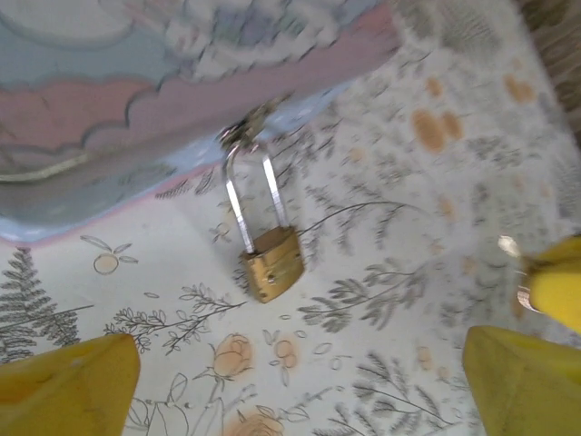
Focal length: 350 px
The padlock at (270, 264), left of the hand or right of it?
left
In 3D, how far are the fingertips from the pale blue cartoon tin at (109, 100) (metres)? Round it.
0.08
how far till the fingertips are even with the padlock at (270, 264)
Answer in metres. Round it.
0.06
